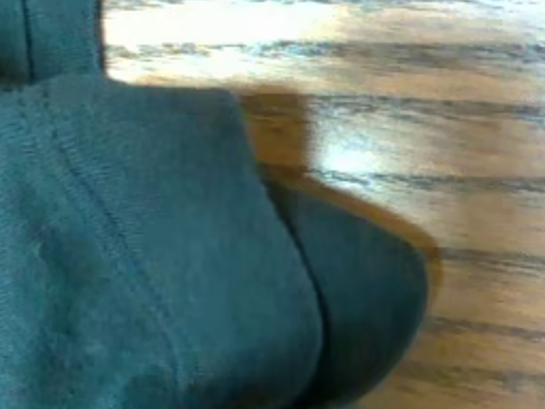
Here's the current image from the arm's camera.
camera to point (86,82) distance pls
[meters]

0.100 meters.

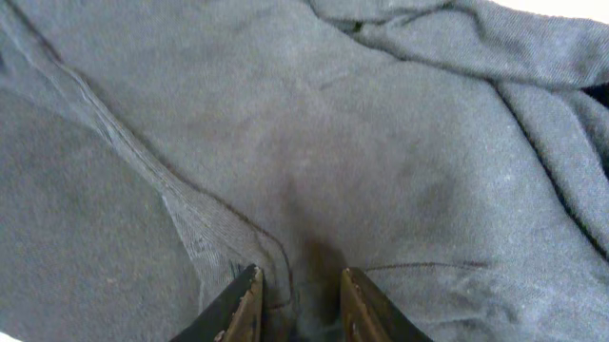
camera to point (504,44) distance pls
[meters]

0.111 meters.

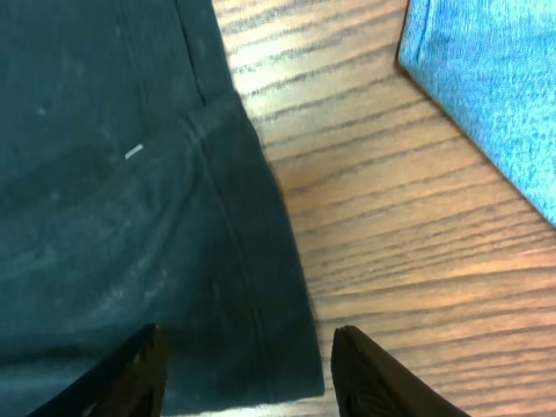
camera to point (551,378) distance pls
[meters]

0.170 meters.

